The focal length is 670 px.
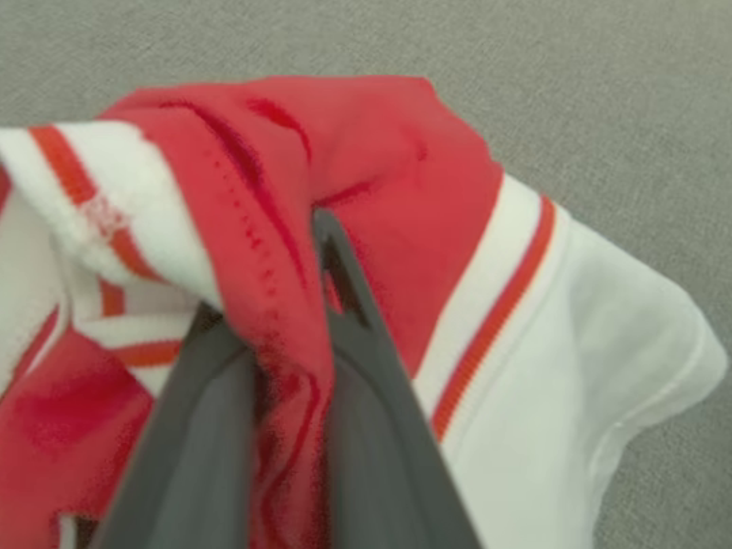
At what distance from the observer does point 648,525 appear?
289 mm

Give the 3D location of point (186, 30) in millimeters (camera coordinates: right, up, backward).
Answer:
(-103, 141, -361)

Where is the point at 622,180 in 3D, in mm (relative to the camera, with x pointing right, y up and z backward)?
(142, 54, -390)

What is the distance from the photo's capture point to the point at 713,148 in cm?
43.4

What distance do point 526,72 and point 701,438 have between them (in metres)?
0.225

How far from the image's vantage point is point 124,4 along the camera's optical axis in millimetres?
366

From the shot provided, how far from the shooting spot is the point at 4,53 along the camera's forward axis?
32.3 cm

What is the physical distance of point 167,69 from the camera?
13.32 inches

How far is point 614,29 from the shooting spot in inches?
18.86

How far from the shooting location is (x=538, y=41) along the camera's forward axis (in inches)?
17.52

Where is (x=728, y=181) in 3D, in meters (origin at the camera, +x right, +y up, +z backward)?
(0.214, 0.057, -0.421)

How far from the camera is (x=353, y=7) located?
16.22 inches

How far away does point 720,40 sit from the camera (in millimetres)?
510

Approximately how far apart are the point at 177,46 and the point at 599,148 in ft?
0.821
